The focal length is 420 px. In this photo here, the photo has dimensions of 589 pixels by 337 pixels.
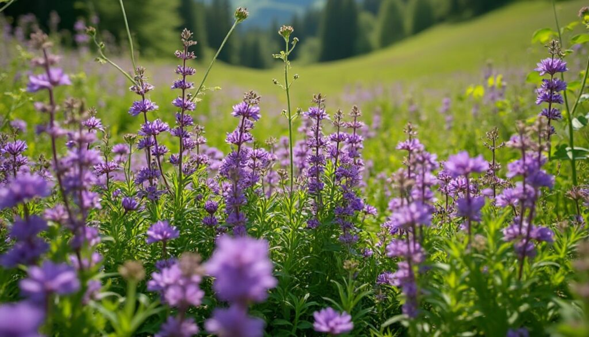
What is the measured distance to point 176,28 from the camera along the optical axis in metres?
51.1

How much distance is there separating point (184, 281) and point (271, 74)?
43.5m

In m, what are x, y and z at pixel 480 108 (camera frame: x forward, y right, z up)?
(10.09, 4.45, 1.44)

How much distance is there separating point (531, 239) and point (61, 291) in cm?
236

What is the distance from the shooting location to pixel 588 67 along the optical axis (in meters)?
3.38

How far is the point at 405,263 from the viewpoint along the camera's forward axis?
237cm

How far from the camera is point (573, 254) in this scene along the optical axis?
2.89 metres

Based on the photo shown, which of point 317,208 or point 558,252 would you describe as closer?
point 558,252

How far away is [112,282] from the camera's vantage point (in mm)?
2805

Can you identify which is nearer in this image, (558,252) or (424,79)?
(558,252)

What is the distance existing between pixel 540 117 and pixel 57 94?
9.41 m

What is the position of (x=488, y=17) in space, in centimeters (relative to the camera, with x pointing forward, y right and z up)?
(6019, 2769, 2149)

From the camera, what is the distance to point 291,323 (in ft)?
8.77

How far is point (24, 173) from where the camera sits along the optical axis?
3.19 m

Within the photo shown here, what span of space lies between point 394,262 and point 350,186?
0.64m

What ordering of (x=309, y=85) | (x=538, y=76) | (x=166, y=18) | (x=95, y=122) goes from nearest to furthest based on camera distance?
(x=95, y=122) → (x=538, y=76) → (x=309, y=85) → (x=166, y=18)

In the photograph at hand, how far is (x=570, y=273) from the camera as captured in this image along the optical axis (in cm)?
248

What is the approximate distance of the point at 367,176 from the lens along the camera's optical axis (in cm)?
632

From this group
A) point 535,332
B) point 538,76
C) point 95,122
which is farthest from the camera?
point 538,76

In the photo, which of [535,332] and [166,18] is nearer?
[535,332]

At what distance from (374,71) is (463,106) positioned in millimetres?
28596

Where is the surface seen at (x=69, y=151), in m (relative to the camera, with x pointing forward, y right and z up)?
(2.23, -1.19, 0.09)

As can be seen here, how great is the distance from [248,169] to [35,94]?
19.9 ft
